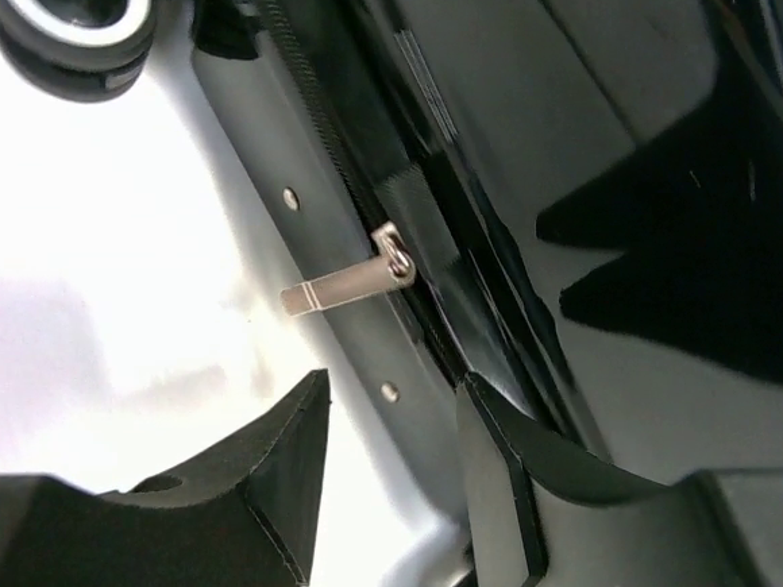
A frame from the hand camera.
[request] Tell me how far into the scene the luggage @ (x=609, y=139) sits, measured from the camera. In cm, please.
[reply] I'd say 11 cm.
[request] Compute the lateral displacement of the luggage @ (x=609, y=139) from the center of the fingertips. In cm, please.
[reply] Just about 5 cm right.
